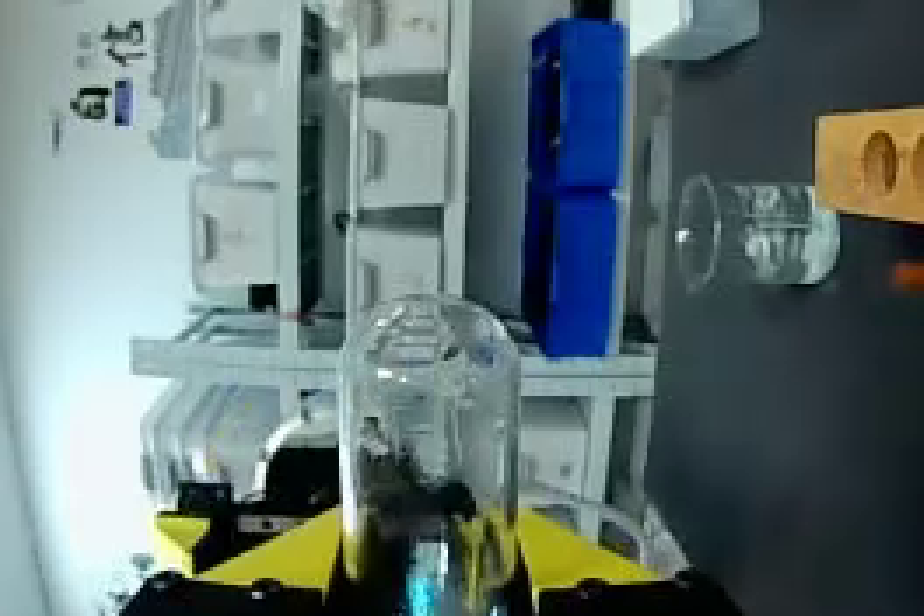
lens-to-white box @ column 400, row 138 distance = 1.74 metres
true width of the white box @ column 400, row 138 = 0.22 metres
